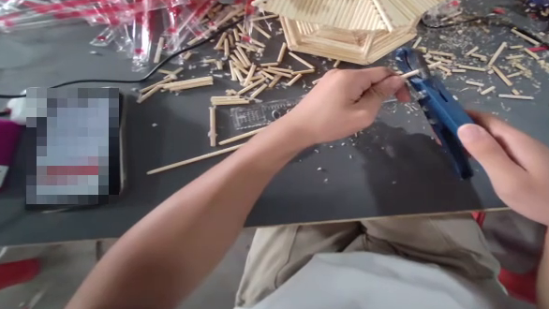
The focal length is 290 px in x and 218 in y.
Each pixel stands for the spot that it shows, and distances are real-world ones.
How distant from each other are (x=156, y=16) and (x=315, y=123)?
31.7 centimetres

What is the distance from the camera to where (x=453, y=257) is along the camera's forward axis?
1.181 feet

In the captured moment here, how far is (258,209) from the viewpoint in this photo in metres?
0.334

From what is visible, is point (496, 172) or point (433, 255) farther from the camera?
point (433, 255)

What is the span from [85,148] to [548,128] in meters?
0.507

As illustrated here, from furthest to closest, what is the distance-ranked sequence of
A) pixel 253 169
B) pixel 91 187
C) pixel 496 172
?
pixel 91 187 → pixel 253 169 → pixel 496 172

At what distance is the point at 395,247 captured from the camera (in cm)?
39.3

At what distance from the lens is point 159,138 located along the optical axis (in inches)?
14.44

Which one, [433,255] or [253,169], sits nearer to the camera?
[253,169]

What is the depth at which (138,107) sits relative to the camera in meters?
0.377

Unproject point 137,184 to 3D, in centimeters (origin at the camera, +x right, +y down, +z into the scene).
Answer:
(-13.2, 3.3, 36.4)

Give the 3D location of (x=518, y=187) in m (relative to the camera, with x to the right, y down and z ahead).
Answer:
(0.162, 0.032, 0.176)

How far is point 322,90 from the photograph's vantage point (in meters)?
0.242

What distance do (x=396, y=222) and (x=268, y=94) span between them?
27.4 cm

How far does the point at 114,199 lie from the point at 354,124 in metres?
0.263

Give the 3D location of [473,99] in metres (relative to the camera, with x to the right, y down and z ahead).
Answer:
(0.241, -0.084, 0.304)

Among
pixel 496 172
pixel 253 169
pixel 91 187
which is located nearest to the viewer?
pixel 496 172

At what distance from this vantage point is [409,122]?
31.5 centimetres

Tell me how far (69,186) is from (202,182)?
16.7 cm

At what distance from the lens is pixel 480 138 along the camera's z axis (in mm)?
192

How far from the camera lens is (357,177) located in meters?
0.317

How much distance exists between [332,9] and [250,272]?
0.455 m
